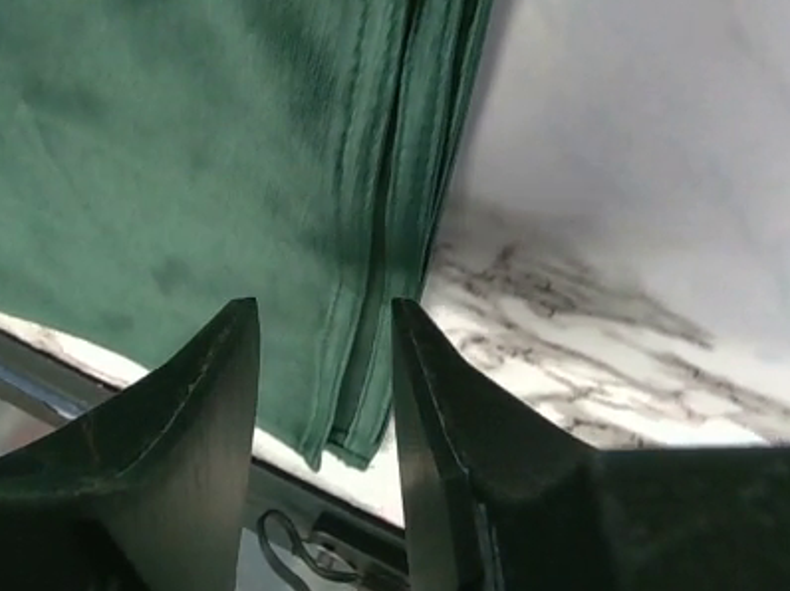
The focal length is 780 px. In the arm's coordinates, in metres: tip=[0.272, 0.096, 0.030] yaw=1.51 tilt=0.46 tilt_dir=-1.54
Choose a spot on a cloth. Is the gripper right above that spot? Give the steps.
Cloth: at (100, 22)
Going straight down, the gripper lands at: (354, 263)
Gap right in the picture ≈ -0.052 m
Gap up in the picture ≈ 0.041 m
Picture right, in the arm's axes = (cos(yaw), sin(yaw)) = (cos(1.51), sin(1.51)) = (0.061, 0.998)
Picture up, in the arm's axes = (-sin(yaw), cos(yaw)) = (-0.998, 0.061)
Move = gap right × picture right + gap up × picture up = -0.052 × (0.061, 0.998) + 0.041 × (-0.998, 0.061) = (-0.044, -0.049) m
Goal = tip + move = (0.272, 0.096) + (-0.044, -0.049) = (0.228, 0.047) m
Length of the move = √((-0.044)² + (-0.049)²) = 0.066 m
Lined up (within 0.02 m)? 0.066 ≥ 0.02, so no
